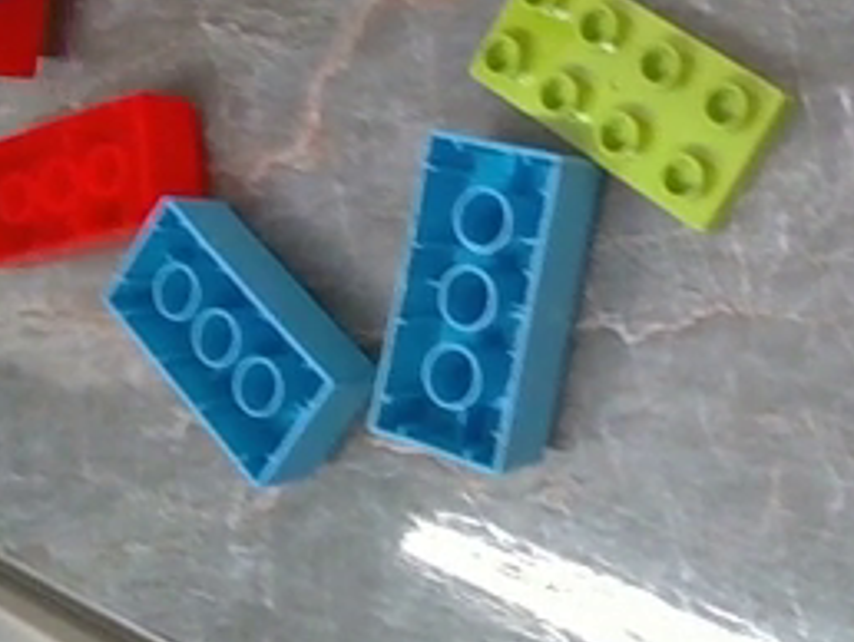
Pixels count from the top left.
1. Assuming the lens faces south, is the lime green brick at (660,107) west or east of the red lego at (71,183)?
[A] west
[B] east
A
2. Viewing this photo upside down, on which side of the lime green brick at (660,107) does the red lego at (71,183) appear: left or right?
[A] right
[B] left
A
